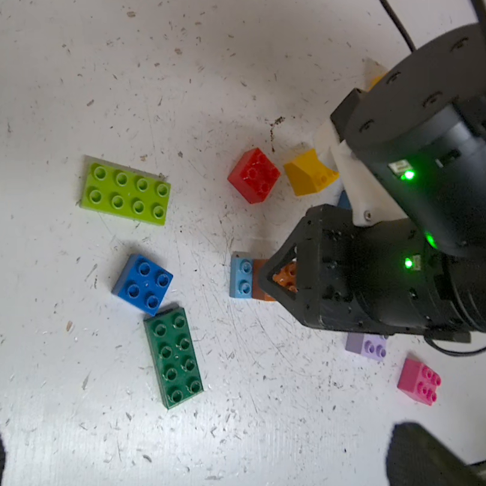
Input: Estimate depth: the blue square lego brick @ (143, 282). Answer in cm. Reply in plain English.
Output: Relative to the camera, the blue square lego brick @ (143, 282) sits at a depth of 28.6 cm.
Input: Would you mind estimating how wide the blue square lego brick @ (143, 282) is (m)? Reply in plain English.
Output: The blue square lego brick @ (143, 282) has a width of 0.035 m.
